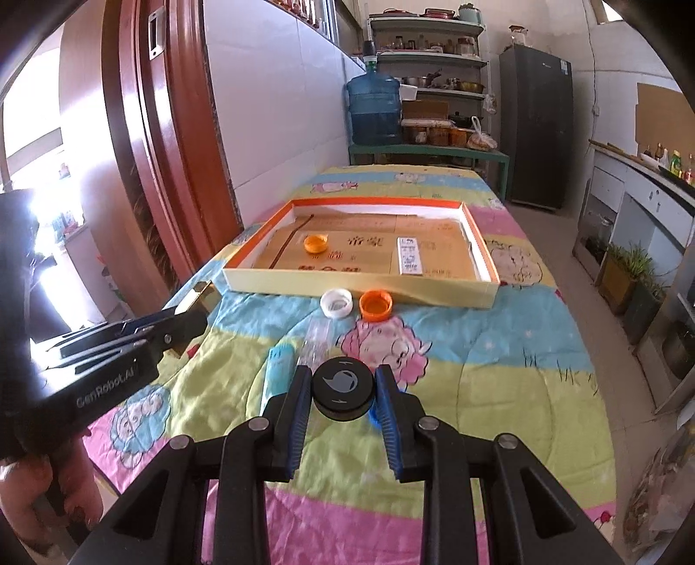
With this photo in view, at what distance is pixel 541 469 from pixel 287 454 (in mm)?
76

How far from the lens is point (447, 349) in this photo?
0.702 feet

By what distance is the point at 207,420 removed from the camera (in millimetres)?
179

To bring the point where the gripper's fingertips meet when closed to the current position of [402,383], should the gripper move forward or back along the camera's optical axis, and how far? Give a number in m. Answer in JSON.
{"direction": "forward", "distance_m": 0.067}

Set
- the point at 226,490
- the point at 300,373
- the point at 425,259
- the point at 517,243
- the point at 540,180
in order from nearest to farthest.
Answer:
the point at 226,490 → the point at 300,373 → the point at 425,259 → the point at 517,243 → the point at 540,180

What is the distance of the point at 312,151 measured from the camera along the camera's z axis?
2.493 feet

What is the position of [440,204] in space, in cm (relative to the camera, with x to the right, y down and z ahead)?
(15.9, -16.5, 40.0)

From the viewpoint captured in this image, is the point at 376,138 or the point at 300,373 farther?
the point at 376,138

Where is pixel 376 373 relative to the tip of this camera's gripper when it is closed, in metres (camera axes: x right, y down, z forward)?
(0.013, -0.005, -0.011)

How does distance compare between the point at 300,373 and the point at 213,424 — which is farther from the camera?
the point at 213,424

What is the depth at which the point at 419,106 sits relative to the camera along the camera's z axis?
1069 millimetres

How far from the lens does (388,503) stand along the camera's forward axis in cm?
12.7

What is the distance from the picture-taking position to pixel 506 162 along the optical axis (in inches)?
39.43

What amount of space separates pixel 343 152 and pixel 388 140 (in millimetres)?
260

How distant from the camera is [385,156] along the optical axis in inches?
74.64

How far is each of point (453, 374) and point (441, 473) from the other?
0.15 meters

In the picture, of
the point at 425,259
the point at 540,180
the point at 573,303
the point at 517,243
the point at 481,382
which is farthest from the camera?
the point at 540,180

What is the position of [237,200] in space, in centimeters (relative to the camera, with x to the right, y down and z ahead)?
(-20.1, -19.4, 44.5)

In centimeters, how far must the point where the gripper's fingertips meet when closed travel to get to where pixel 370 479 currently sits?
7.7

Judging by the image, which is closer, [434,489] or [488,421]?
[434,489]

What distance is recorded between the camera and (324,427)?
174 mm

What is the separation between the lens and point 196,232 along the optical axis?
0.40 meters

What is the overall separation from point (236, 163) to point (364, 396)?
48.2cm

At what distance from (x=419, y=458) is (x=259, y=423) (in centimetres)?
5.2

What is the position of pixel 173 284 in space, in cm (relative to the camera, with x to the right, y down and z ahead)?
(-39.9, -4.4, 52.9)

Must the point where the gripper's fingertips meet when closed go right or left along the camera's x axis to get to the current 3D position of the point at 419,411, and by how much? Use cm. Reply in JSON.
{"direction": "right", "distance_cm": 2.6}

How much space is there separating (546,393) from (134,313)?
1.01 m
